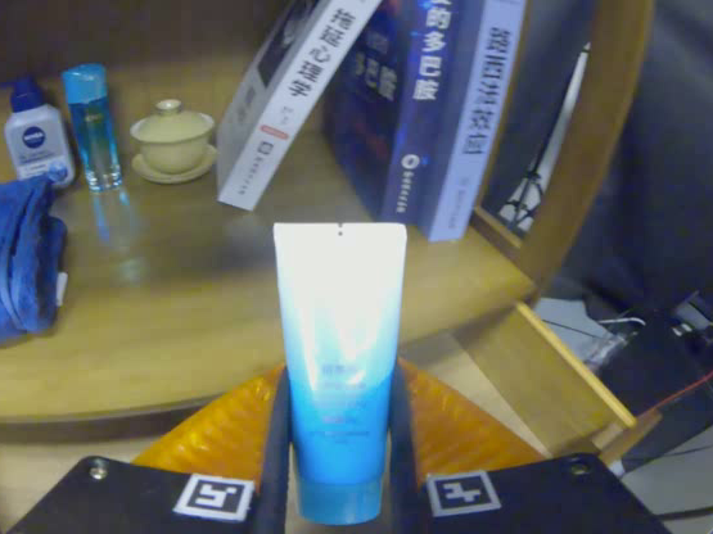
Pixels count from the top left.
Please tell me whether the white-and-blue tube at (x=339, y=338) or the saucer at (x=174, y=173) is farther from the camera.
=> The saucer.
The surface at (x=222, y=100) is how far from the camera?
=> Approx. 44.1 cm.
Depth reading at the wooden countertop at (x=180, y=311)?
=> Approx. 27.1 cm.
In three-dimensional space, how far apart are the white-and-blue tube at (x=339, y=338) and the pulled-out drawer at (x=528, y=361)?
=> Approx. 26.2 cm.
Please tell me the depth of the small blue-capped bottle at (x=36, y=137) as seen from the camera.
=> Approx. 30.5 cm.
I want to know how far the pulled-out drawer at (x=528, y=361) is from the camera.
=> Approx. 32.8 cm.
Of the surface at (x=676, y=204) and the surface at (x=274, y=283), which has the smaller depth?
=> The surface at (x=274, y=283).
